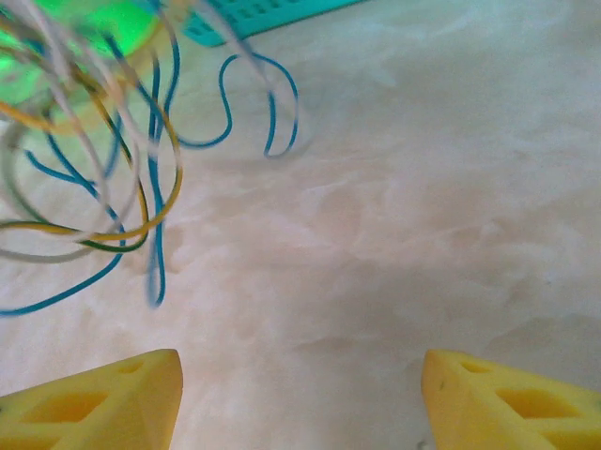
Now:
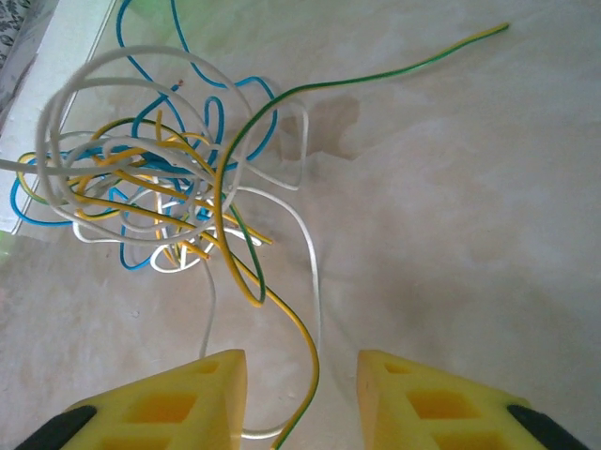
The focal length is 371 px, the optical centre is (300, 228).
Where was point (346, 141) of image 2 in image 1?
[174, 260]
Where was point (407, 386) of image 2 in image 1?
on the gripper
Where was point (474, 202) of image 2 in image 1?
[240, 301]
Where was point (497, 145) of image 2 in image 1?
[253, 263]
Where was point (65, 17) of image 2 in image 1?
out of view
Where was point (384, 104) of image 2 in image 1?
[197, 234]
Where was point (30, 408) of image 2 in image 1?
out of view
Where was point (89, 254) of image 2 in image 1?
out of view
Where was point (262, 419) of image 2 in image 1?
out of view
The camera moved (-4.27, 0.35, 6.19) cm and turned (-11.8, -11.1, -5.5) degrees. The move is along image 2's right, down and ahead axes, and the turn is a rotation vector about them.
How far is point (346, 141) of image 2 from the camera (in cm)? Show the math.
Same point in image 1: (174, 260)
Lens distortion: small
Corrected for the turn = (174, 260) rotated by (11.8, 11.1, 5.5) degrees = (251, 175)
Parallax in x = 251 - 346 = -95 px
Pixels from centre = 251 - 300 = -49 px
Depth = (focal length * move right - pixels from centre * move ahead) / parallax = (371 * (-4.27) - (-49) * 6.19) / (-95) = (-1584.17 - (-303.31)) / (-95) = -1280.86 / (-95) = 13.5 cm
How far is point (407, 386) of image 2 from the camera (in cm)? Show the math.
Same point in image 1: it moves with the camera, so can't triangulate
Estimated depth ≈ 7.1 cm
